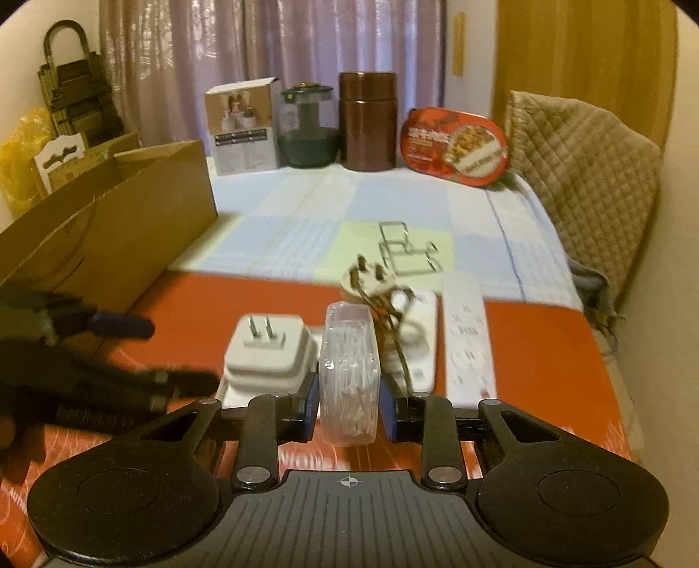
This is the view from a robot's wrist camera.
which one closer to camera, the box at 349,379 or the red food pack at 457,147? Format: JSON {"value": "box"}
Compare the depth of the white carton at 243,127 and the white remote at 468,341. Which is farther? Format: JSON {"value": "white carton"}
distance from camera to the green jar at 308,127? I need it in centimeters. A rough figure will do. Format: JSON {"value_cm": 55}
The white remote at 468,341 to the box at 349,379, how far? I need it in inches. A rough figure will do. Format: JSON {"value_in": 7}
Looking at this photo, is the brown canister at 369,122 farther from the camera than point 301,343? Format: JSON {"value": true}
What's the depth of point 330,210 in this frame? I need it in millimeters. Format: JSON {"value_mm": 463}
